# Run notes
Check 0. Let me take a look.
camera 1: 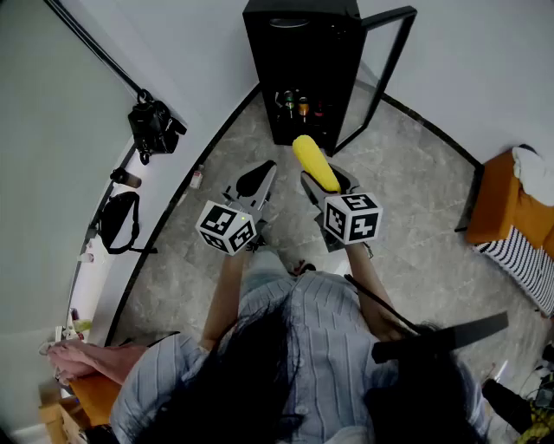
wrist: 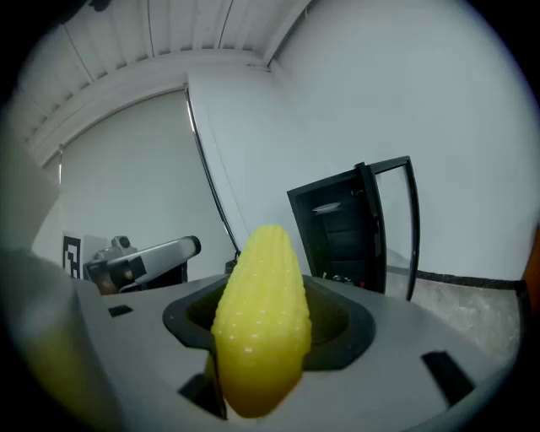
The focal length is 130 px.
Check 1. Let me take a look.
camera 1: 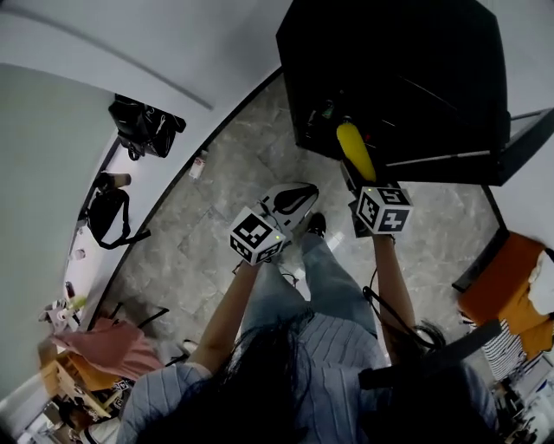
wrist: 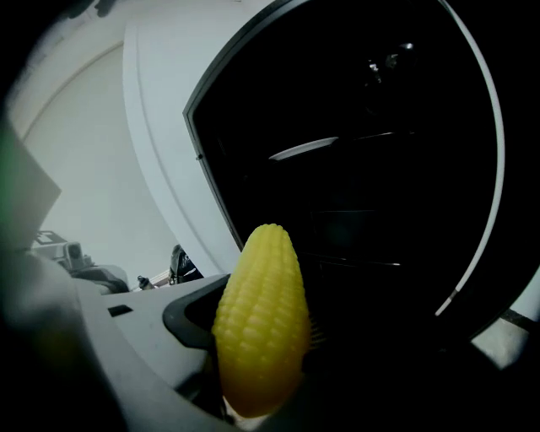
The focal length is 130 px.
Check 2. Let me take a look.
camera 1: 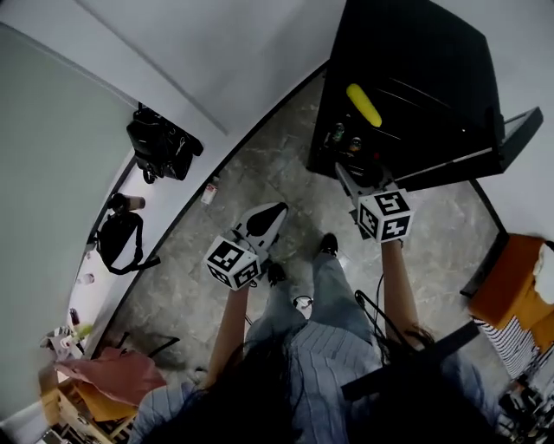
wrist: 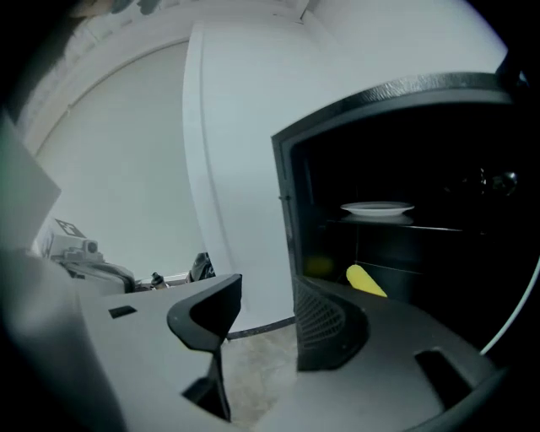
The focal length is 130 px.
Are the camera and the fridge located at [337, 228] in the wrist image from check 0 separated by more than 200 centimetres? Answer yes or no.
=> No.
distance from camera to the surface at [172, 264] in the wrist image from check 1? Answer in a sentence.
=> The distance between the lens and the surface at [172, 264] in the wrist image from check 1 is 64.7 centimetres.
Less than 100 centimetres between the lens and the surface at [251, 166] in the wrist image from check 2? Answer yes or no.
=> Yes.
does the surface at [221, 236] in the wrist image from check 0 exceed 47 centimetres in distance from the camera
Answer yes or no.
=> Yes.
